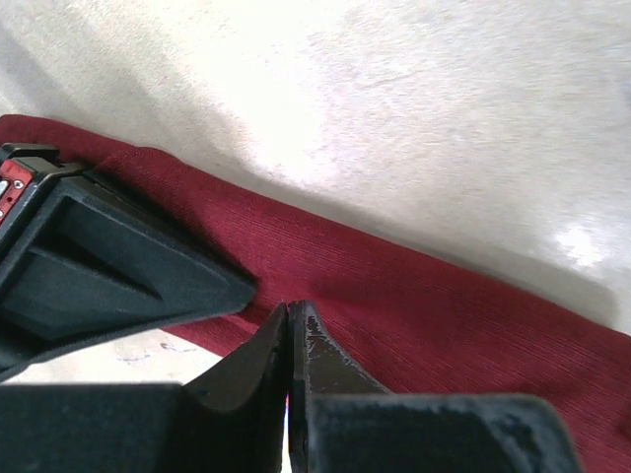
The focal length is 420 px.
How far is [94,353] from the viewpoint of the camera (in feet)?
0.83

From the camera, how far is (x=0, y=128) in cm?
19.1

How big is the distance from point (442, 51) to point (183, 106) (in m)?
0.10

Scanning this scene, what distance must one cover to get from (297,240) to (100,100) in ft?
0.36

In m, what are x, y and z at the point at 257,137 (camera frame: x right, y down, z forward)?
(-0.022, -0.038, 0.165)

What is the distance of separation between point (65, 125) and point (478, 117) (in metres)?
0.17

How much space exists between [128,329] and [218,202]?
58 mm

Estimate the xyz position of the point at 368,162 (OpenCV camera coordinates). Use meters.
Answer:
(0.019, -0.027, 0.152)

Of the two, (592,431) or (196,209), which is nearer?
(592,431)

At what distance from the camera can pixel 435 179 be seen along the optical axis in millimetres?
146

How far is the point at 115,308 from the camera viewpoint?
0.507 feet

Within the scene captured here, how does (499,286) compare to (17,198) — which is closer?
(17,198)

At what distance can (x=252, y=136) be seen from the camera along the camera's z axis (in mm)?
165

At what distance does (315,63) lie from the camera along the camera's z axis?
14.7 cm

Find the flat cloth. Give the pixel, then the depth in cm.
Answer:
(447, 296), 14.7 cm

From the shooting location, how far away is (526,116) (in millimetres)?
130

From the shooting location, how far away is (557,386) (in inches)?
5.08

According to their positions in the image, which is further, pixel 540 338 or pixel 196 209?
pixel 196 209
